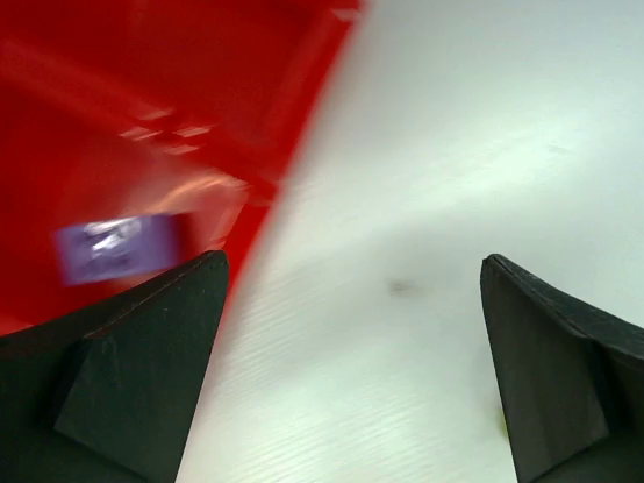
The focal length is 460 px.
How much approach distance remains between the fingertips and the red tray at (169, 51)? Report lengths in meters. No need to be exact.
~0.18 meters
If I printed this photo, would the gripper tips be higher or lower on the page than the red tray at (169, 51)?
Lower
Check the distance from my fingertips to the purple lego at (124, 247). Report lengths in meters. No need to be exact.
~0.16 meters
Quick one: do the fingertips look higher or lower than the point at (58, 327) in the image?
Higher
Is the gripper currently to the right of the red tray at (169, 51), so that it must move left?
Yes
